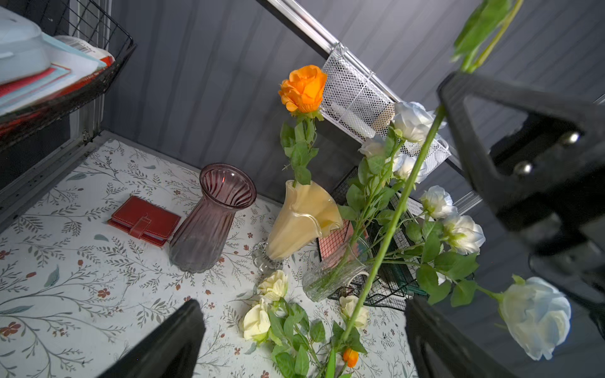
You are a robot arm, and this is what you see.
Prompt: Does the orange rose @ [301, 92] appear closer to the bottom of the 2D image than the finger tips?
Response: No.

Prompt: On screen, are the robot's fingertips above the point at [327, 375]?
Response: Yes.

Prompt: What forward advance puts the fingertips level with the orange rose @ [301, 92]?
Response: 282 millimeters.

